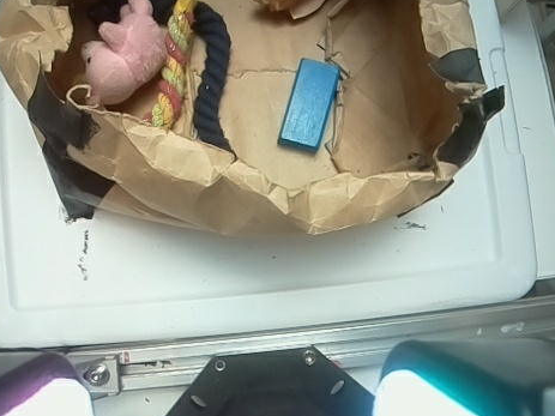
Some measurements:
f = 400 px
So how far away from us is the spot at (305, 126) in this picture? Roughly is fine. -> 28 centimetres
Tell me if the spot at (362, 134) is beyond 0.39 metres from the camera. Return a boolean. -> false
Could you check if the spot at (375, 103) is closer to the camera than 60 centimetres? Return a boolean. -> true
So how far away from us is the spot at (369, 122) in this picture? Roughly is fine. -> 30 centimetres
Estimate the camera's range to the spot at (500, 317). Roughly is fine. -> 30 centimetres
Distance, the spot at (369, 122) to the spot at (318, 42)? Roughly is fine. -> 7 centimetres
